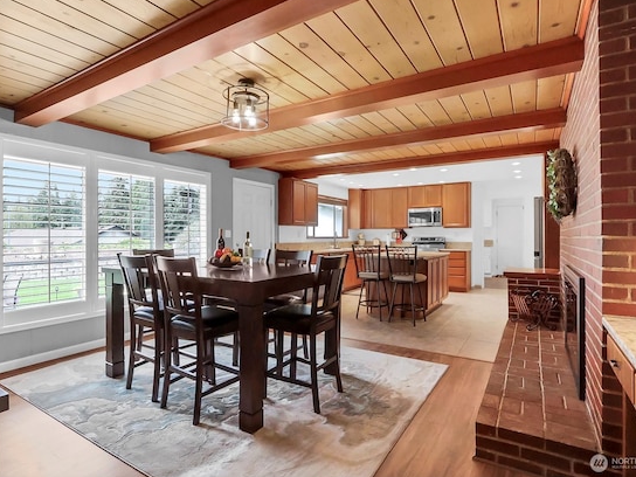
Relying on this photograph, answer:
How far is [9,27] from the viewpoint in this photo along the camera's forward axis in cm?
183

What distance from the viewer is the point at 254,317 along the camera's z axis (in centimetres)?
211

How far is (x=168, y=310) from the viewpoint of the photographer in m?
2.27

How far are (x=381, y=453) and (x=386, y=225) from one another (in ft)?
22.5

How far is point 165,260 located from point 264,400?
1.20 meters

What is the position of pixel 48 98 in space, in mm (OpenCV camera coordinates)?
(-1995, -1035, 2628)

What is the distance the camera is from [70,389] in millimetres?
2649

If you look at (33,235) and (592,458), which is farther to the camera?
(33,235)

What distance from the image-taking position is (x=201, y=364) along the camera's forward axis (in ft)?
7.24

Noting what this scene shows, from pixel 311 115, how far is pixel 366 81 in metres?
0.56

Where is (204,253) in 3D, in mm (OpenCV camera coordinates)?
(-1484, 187, 4717)

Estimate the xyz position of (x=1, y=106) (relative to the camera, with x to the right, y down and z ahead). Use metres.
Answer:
(-2.61, -1.08, 2.91)

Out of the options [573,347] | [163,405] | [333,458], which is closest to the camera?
[333,458]

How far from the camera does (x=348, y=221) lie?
8.86 m

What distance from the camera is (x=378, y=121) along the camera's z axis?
350 cm

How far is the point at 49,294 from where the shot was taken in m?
3.23

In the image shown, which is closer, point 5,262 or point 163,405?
point 163,405

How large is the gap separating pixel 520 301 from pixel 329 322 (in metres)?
2.35

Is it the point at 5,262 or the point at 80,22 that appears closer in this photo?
the point at 80,22

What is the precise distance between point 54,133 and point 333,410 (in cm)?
336

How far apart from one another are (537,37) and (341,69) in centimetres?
110

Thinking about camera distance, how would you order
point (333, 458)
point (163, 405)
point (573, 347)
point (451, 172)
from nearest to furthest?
point (333, 458) → point (163, 405) → point (573, 347) → point (451, 172)

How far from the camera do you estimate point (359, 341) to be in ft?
13.1
